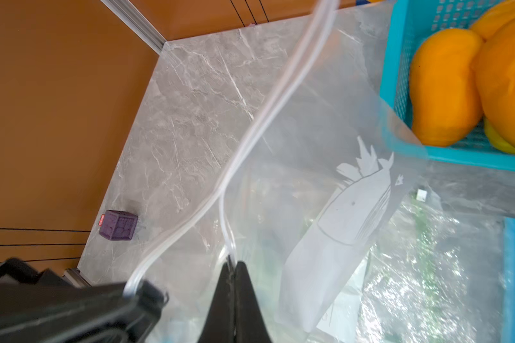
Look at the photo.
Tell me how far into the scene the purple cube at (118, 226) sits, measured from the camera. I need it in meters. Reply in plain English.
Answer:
The purple cube at (118, 226) lies at roughly 0.502 meters from the camera.
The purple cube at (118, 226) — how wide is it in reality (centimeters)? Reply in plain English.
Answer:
In reality, the purple cube at (118, 226) is 7.7 centimeters wide.
